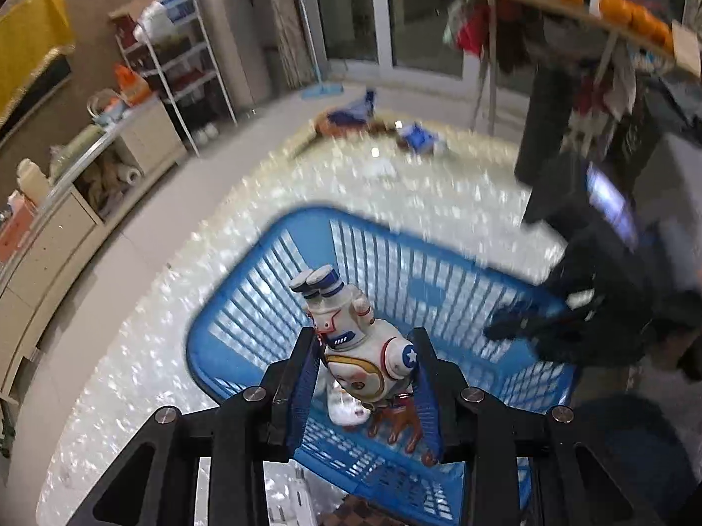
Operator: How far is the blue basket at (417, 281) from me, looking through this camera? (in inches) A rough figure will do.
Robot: About 10 inches.
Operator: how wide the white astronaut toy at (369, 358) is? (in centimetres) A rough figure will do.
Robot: Somewhere near 3 centimetres.
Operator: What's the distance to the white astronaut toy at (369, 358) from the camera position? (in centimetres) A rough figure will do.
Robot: Roughly 12 centimetres.
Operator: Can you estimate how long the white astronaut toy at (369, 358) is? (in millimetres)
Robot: 65 millimetres or so.
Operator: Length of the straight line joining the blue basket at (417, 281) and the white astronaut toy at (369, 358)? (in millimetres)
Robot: About 148 millimetres.
